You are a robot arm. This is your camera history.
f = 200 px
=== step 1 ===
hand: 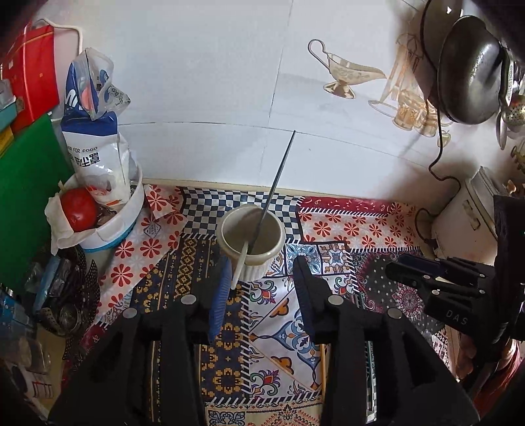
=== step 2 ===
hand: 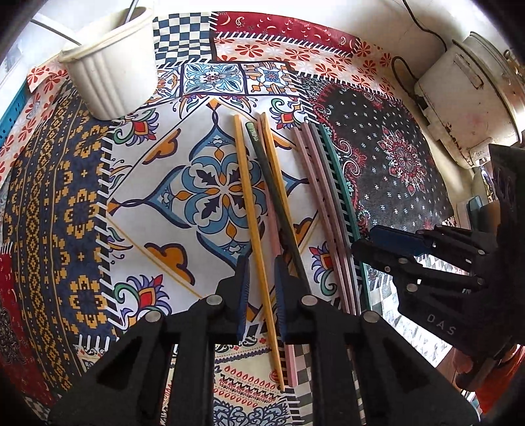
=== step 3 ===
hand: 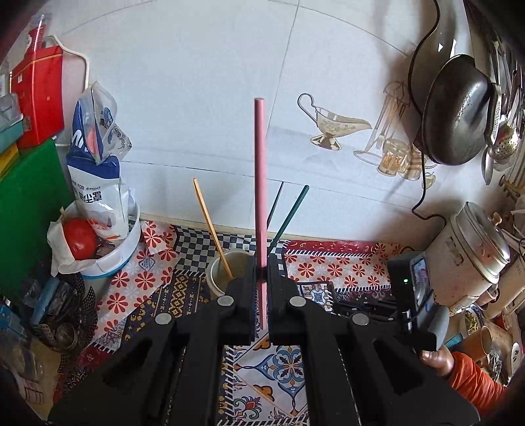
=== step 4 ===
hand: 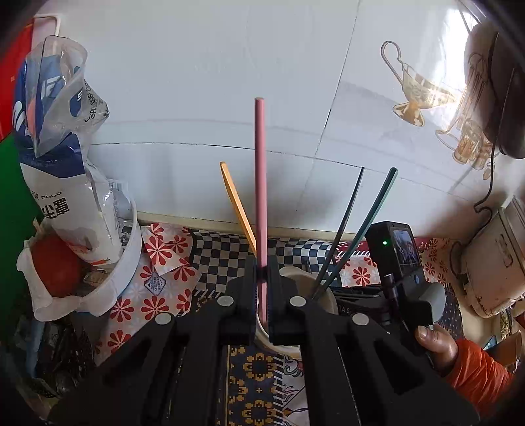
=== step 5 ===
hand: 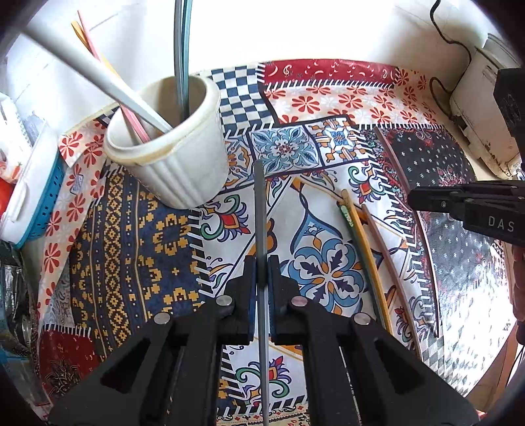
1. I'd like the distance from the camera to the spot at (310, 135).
about 21.8 cm
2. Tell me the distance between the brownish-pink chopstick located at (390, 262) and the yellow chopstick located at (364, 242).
about 3.4 cm
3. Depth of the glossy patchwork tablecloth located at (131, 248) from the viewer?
about 16.9 cm
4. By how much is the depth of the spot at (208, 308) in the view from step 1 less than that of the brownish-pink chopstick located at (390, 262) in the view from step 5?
8.1 cm
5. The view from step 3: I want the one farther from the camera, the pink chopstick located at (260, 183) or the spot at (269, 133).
the spot at (269, 133)
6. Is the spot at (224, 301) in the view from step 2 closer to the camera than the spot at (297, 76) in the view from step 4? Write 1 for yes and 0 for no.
1
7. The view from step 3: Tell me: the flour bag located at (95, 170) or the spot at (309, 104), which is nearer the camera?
the flour bag located at (95, 170)
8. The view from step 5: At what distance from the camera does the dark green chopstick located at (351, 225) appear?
about 17.1 cm
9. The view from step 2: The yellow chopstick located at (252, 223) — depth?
about 14.6 cm
